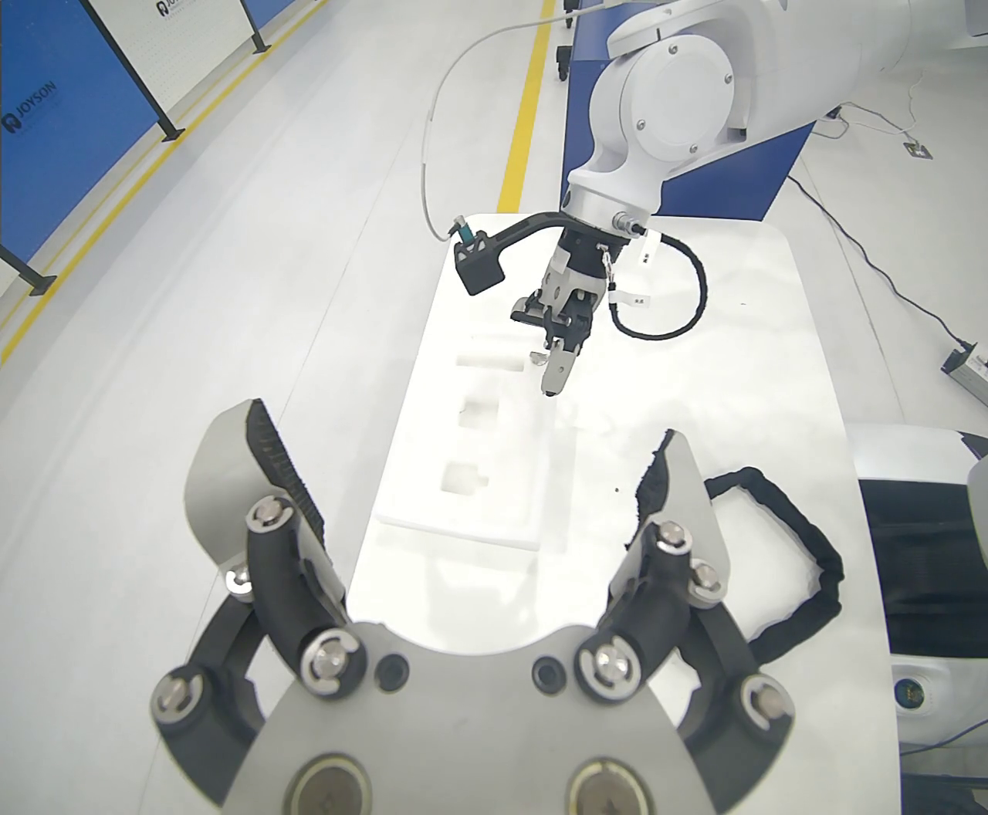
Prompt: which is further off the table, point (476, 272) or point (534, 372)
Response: point (476, 272)

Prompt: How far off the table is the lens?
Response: approx. 18.1 in

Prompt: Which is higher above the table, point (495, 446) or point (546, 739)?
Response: point (546, 739)

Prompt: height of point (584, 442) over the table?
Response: approx. 0.0 in

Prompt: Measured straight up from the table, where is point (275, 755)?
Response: approx. 15.7 in

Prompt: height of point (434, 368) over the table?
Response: approx. 1.4 in

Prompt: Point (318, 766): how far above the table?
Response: approx. 15.7 in

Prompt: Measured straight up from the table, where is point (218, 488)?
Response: approx. 15.3 in

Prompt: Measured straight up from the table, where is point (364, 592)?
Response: approx. 0.0 in

